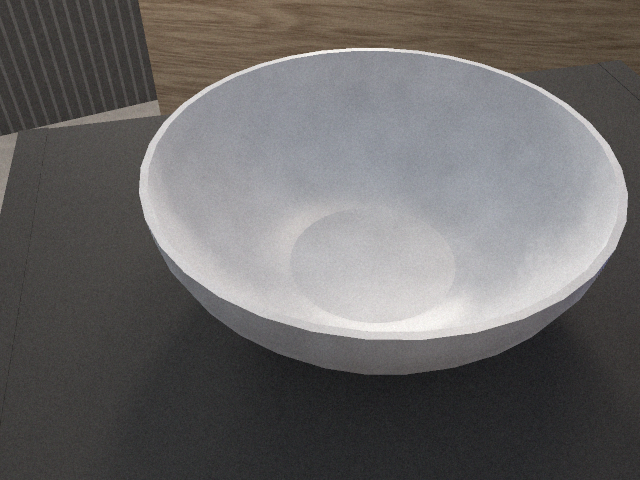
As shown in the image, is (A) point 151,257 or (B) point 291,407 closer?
(B) point 291,407

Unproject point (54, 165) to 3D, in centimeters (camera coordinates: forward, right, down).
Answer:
(35.0, -14.0, -3.9)

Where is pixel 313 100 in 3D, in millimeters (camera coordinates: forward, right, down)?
(324, -3, -68)

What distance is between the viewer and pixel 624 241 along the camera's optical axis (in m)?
0.303

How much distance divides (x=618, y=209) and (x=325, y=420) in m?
0.125

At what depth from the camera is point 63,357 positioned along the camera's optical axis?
25.6 cm

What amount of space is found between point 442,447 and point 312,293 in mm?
82

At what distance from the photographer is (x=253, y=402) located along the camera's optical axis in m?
0.241

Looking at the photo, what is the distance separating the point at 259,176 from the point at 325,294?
0.071 m

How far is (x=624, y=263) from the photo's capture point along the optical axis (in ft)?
0.958

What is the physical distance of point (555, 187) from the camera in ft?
0.919

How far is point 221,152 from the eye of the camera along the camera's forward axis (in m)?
0.300

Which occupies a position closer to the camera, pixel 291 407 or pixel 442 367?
pixel 442 367

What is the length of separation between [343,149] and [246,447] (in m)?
0.158

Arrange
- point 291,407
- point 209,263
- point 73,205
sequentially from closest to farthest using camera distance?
1. point 291,407
2. point 209,263
3. point 73,205

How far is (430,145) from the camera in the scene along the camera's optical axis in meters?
0.324

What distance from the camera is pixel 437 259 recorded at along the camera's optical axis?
289 mm

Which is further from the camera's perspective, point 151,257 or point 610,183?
point 151,257

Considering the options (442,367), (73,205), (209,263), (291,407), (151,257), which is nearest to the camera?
(442,367)

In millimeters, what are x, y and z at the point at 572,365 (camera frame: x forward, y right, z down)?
(252, 96, 48)

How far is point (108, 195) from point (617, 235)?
0.234m

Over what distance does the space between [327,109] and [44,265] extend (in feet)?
0.494

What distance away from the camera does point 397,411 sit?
0.237 m
